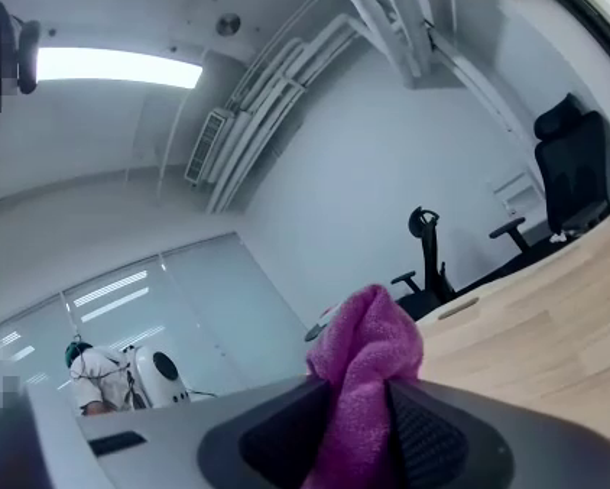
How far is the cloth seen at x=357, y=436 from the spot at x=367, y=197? 2.17 meters
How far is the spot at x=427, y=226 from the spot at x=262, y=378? 2.13 meters
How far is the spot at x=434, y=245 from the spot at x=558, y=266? 1.05 meters
